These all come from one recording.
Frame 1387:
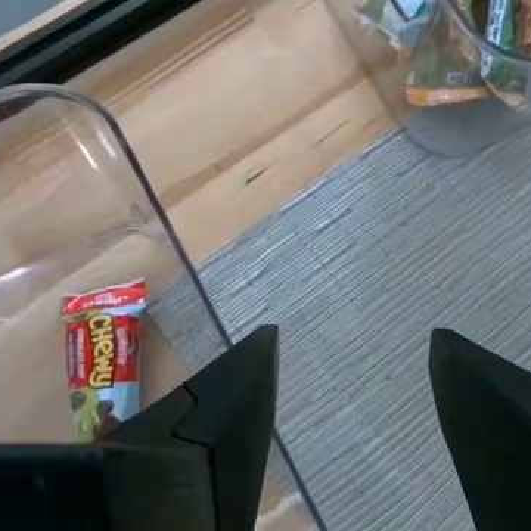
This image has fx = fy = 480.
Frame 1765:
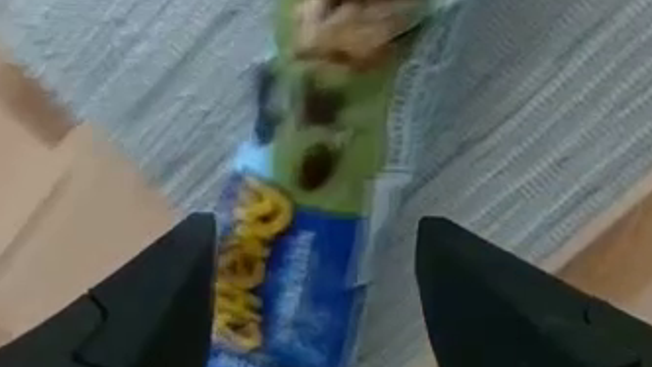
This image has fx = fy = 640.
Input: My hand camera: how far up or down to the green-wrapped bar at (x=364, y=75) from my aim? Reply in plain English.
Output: In tool coordinates, the vertical delta from the gripper's pointing axis to the green-wrapped bar at (x=364, y=75) is 30 mm up.
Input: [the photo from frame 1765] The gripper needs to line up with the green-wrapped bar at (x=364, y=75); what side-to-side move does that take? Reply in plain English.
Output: The left/right displacement of the green-wrapped bar at (x=364, y=75) relative to the tool tip is 5 mm right.
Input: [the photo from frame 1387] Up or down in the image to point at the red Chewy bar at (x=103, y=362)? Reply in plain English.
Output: In my own camera frame, to point at the red Chewy bar at (x=103, y=362) I have to go down.
